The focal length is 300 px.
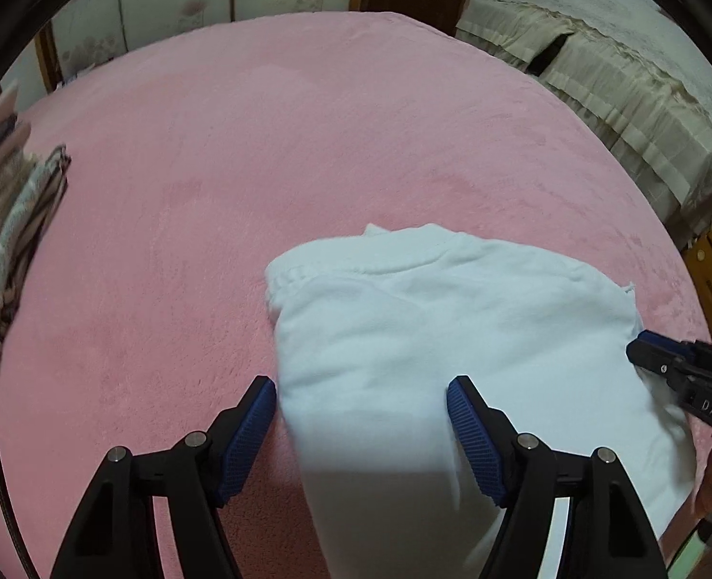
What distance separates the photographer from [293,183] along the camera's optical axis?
0.198m

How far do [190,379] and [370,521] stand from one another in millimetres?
106

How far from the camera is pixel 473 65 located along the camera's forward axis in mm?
426

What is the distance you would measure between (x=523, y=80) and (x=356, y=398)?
67.6 cm

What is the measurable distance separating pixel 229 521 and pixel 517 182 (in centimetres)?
31.4

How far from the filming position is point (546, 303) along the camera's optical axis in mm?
150

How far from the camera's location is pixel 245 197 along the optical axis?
0.619 feet

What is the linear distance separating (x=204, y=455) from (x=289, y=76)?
413mm

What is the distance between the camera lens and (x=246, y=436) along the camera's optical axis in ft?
0.271

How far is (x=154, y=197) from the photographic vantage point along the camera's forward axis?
0.618ft

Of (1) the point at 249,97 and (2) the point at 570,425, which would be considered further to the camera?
(1) the point at 249,97

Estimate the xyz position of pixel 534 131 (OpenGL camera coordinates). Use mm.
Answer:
(233, 212, -295)

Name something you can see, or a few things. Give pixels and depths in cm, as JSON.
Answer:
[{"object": "white shirt", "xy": [431, 345], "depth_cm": 13.1}]

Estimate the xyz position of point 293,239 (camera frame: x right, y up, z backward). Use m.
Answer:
(-0.037, 0.030, -0.173)

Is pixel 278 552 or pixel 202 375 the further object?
pixel 202 375

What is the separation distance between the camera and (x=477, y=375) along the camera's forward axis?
126 mm

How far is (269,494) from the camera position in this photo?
10.1cm

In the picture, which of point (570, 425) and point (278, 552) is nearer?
point (278, 552)
